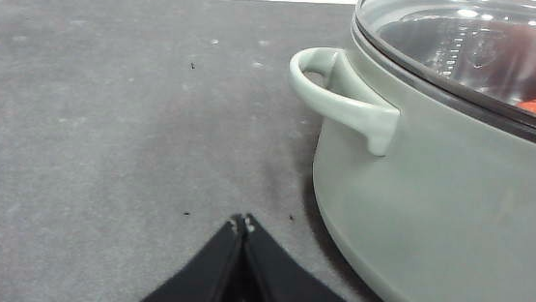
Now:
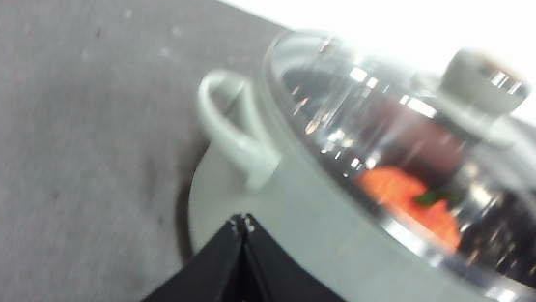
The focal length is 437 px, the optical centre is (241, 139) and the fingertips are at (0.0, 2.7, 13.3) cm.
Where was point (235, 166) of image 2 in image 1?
[349, 130]
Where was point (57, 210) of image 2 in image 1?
[191, 227]
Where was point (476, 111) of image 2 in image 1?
out of view
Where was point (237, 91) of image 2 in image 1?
[332, 60]
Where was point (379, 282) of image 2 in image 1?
out of view
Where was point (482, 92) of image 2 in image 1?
out of view
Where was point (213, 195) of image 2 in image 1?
[337, 175]
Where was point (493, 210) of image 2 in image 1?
out of view
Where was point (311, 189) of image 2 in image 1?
[450, 130]
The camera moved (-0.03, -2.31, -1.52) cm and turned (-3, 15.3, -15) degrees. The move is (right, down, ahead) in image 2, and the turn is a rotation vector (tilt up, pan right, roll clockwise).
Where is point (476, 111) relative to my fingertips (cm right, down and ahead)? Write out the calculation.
Same point in image 1: out of view, so can't triangulate
Estimated depth ≈ 25.1 cm
Right of the camera = (x - centre x) · depth / focal length = (476 - 241) · 25.1 / 437 = 13.5 cm
Down from the camera = (y - centre y) · depth / focal length = (111 - 139) · 25.1 / 437 = -1.6 cm
From the fingertips = (right, down, depth) - fingertips = (13.5, -1.6, 25.1) - (0.0, 2.7, 13.3) = (13.5, -4.3, 11.8) cm
Between the fingers? no
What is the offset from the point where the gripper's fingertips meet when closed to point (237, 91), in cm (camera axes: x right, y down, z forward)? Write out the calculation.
Same point in image 1: (332, 60)
Lens distortion: small
Without the rotation = (332, 60) rotated by (3, -15.3, 15) degrees = (236, 49)
Disparity in y = 49 - 91 = -42 px
Pixels from centre = 49 - 139 = -90 px
Depth = (focal length · move down - pixels from centre · move ahead) / disparity = (437 · (-2.31) - (-90) · (-1.52)) / (-42) = (-1009.47 - 136.8) / (-42) = -1146.27 / (-42) = 27.3 cm
Right of the camera = (x - centre x) · depth / focal length = (237 - 241) · 27.3 / 437 = -0.2 cm
Down from the camera = (y - centre y) · depth / focal length = (91 - 139) · 27.3 / 437 = -3.0 cm
From the fingertips = (right, down, depth) - fingertips = (-0.2, -3.0, 27.3) - (0.0, 2.7, 13.3) = (-0.2, -5.7, 14.0) cm
Between the fingers? no
